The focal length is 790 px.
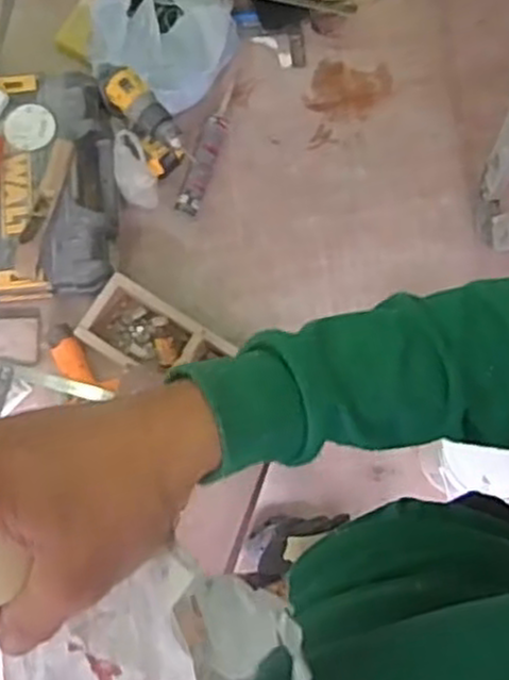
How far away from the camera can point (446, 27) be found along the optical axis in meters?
1.57

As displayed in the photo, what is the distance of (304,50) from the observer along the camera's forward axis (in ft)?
5.34

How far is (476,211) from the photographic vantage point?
1.56m

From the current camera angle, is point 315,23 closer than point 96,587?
No

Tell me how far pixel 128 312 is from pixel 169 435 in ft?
4.00

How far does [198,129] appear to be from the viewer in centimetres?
156.2

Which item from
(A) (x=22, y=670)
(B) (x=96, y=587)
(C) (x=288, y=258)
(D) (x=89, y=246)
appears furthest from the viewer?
(C) (x=288, y=258)

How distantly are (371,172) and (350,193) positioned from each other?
5.8 cm

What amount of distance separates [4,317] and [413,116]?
35.53 inches

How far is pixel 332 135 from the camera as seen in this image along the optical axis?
5.183 ft

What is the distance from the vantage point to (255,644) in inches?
13.59

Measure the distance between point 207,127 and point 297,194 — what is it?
0.740ft

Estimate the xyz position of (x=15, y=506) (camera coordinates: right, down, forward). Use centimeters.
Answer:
(-8.7, 6.0, 28.8)

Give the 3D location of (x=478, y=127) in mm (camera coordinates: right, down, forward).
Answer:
(458, -434, 1597)

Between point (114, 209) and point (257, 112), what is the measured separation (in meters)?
0.36

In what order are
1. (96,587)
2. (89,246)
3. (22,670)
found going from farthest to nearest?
(89,246), (22,670), (96,587)

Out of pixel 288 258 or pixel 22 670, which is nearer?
pixel 22 670

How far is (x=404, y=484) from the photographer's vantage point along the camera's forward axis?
4.983ft

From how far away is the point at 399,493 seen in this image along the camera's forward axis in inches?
59.62

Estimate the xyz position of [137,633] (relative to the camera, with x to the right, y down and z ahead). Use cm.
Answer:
(-4.8, 11.9, 32.6)

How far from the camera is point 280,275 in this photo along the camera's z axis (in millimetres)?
1609

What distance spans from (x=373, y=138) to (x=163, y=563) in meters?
1.37
